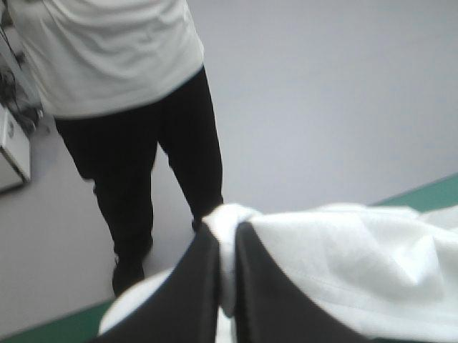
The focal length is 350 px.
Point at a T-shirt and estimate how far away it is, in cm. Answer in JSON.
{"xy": [104, 57], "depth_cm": 75.9}
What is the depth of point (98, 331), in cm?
40.0
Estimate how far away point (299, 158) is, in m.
1.666
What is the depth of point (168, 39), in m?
0.833
